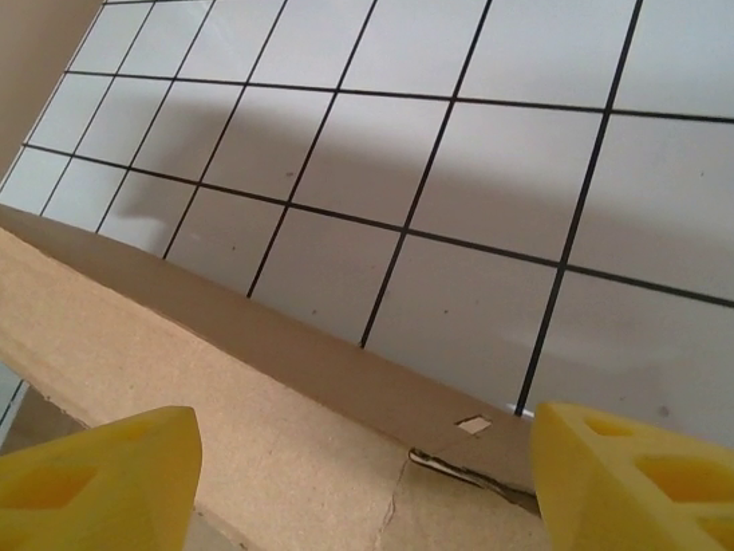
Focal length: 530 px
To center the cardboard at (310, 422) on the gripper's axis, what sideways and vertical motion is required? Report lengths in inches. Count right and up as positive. -0.5, -1.4
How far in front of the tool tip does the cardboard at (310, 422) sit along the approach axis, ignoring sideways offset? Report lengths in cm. 3.6
